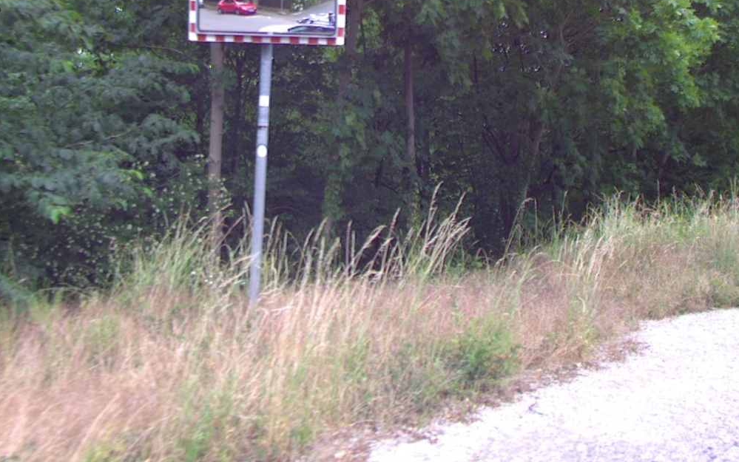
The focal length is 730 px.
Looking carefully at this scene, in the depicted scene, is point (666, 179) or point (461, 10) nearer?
point (461, 10)

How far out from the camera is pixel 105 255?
8.19 meters

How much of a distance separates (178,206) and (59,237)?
1448mm

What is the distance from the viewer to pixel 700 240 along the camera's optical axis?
31.1 feet

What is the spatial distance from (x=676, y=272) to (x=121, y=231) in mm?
6030

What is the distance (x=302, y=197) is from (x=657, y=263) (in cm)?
498

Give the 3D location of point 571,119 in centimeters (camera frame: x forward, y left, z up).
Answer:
(1208, -321, 175)

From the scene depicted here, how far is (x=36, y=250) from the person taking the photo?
7.68m

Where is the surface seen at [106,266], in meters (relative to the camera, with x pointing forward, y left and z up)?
(8.11, 2.97, -0.39)

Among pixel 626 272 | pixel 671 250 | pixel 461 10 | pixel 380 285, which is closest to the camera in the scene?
pixel 461 10

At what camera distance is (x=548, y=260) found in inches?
329

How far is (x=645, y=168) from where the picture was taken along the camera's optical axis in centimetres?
1620

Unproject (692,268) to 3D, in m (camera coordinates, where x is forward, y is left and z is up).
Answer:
(8.19, -3.36, -0.36)

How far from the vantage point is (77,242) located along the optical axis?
8.04 metres

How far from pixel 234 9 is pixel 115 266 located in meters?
4.21

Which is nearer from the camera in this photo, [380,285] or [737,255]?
[737,255]

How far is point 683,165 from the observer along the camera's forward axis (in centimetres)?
1610

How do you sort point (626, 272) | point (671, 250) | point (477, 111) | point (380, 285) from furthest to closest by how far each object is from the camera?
point (380, 285) > point (477, 111) > point (671, 250) > point (626, 272)

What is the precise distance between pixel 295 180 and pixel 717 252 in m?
5.82

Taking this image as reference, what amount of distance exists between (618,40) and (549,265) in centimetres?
477

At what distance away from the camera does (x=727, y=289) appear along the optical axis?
7.99 metres

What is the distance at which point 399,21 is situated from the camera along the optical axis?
9.21 meters

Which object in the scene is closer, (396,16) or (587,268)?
(587,268)
